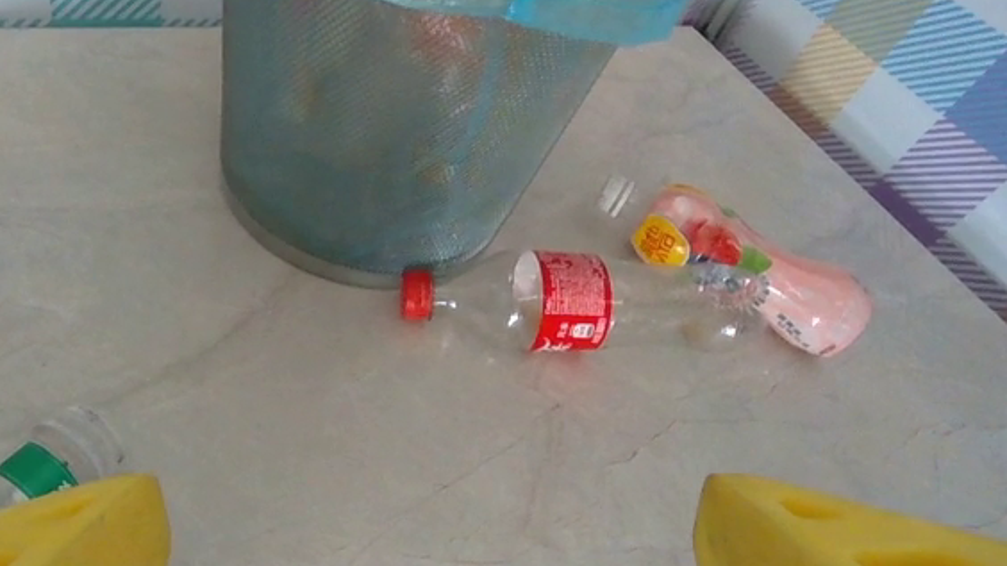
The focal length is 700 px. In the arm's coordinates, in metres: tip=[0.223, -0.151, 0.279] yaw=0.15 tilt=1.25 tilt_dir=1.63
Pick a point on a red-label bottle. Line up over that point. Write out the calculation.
Red-label bottle: pixel (570, 302)
Spot straight below the gripper: below the image
Gap right in the image ≈ 0.148 m
Gap up in the image ≈ 0.241 m
Image right, in the arm's axes = (cos(yaw), sin(yaw)) = (cos(0.15), sin(0.15)) = (0.989, 0.149)
Image up, in the arm's axes = (-sin(yaw), cos(yaw)) = (-0.149, 0.989)
Move = gap right × image right + gap up × image up = 0.148 × (0.989, 0.149) + 0.241 × (-0.149, 0.989) = (0.110, 0.260) m
Target = tip + move = (0.223, -0.151) + (0.110, 0.260) = (0.333, 0.109) m
Distance to move = √(0.110² + 0.260²) = 0.282 m
Lined up before the move (within 0.02 m)? 0.282 ≥ 0.02, so no
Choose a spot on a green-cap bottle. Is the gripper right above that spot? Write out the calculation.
Green-cap bottle: pixel (43, 463)
Spot straight below the gripper: below the image
Gap right in the image ≈ -0.110 m
Gap up in the image ≈ 0.105 m
Image right, in the arm's axes = (cos(yaw), sin(yaw)) = (cos(0.15), sin(0.15)) = (0.989, 0.149)
Image up, in the arm's axes = (-sin(yaw), cos(yaw)) = (-0.149, 0.989)
Move = gap right × image right + gap up × image up = -0.110 × (0.989, 0.149) + 0.105 × (-0.149, 0.989) = (-0.124, 0.087) m
Target = tip + move = (0.223, -0.151) + (-0.124, 0.087) = (0.099, -0.064) m
Distance to move = √((-0.124)² + 0.087²) = 0.151 m
Lined up (within 0.02 m)? 0.151 ≥ 0.02, so no
